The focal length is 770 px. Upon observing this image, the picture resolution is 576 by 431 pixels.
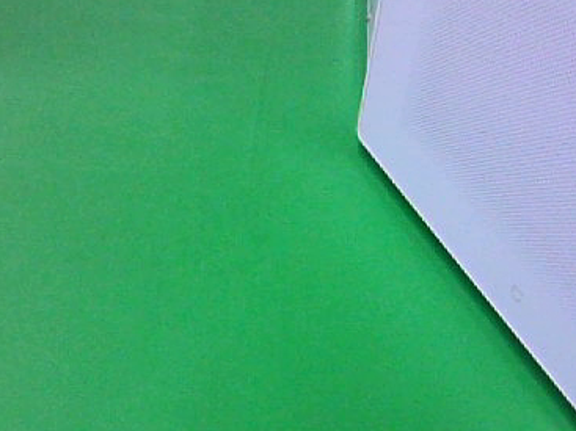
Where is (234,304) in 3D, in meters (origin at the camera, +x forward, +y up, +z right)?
(0.453, -0.053, -0.031)

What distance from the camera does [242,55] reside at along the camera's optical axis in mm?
623

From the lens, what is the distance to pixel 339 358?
42.9 cm

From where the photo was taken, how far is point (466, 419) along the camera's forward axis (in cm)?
40.5

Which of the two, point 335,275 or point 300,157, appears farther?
point 300,157

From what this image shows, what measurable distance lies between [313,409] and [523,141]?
17.4cm

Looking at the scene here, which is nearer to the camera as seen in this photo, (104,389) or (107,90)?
(104,389)

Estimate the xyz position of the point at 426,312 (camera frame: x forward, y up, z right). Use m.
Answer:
(0.453, -0.057, 0.081)

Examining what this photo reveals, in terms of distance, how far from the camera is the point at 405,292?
0.462m

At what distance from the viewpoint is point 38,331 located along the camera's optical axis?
0.438 meters

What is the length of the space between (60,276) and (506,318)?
0.862ft

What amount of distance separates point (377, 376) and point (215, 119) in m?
0.238

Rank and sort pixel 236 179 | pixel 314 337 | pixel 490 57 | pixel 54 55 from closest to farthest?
pixel 490 57, pixel 314 337, pixel 236 179, pixel 54 55

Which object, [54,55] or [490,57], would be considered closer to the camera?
[490,57]

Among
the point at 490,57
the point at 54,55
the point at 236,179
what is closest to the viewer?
the point at 490,57

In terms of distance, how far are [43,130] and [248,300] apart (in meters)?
0.212

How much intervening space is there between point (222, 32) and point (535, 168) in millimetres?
346

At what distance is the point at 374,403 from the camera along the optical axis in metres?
0.411

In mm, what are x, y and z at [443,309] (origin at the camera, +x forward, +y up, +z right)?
(455, -56, 92)

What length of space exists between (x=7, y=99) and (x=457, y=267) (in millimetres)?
348

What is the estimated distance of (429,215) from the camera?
0.485 metres

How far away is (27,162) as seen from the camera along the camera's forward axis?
0.532 meters

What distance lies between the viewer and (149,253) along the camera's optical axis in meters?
0.479
